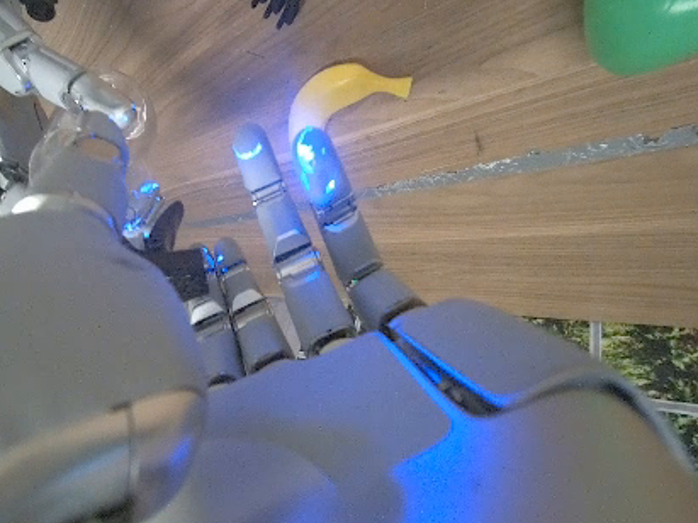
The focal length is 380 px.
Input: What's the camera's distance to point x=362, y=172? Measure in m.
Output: 0.456 meters.
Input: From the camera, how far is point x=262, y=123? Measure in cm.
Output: 43.6 centimeters.
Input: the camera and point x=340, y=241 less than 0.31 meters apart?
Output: Yes.
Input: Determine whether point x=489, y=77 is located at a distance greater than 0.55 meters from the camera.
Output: No.
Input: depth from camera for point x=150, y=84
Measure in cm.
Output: 43.0 centimeters.
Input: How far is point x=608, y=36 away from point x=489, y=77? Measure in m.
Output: 0.103 meters.
